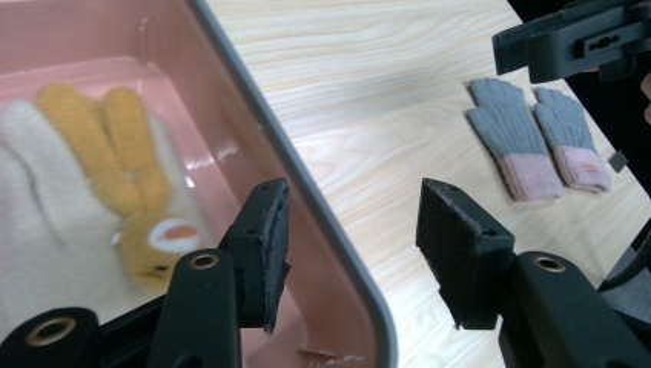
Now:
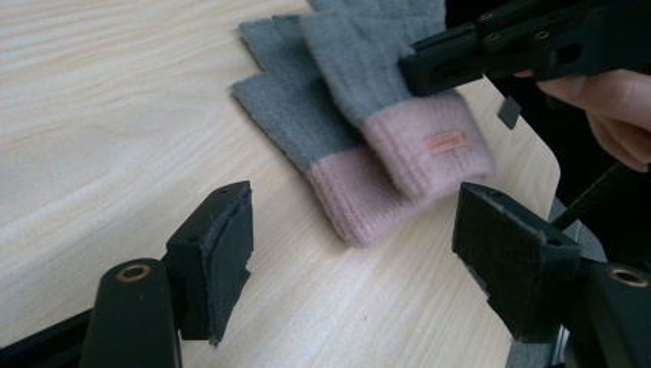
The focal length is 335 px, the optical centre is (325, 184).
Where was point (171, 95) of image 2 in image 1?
[442, 110]
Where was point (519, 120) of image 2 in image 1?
[625, 168]
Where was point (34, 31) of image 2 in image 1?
[397, 73]
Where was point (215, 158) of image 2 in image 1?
[459, 143]
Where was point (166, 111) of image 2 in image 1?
[441, 116]
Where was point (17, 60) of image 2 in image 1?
[394, 85]
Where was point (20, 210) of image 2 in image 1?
[401, 143]
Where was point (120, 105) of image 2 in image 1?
[425, 110]
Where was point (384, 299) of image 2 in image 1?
[529, 233]
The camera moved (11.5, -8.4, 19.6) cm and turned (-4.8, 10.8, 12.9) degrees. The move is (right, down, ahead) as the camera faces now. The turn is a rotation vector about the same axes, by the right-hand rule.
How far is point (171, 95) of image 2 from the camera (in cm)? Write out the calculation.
Match in image 1: (442, 110)
Lens distortion: small
Without the rotation = (442, 110) rotated by (4.8, -10.8, -12.9) degrees = (355, 67)
Shift in x = 355 - 171 = 184 px
Pixels from centre = 355 - 325 = 30 px
Depth = (focal length * move right - pixels from centre * move ahead) / shift = (335 * 11.5 - 30 * 19.6) / 184 = (3852.5 - 588) / 184 = 3264.5 / 184 = 17.7 cm
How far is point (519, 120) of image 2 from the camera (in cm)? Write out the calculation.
Match in image 1: (625, 168)
Lens distortion: small
Without the rotation = (625, 168) rotated by (4.8, -10.8, -12.9) degrees = (518, 91)
Shift in y = 91 - 120 = -29 px
Pixels from centre = 91 - 184 = -93 px
Depth = (focal length * move down - pixels from centre * move ahead) / shift = (335 * (-8.4) - (-93) * 19.6) / (-29) = (-2814 - (-1822.8)) / (-29) = -991.2 / (-29) = 34.2 cm
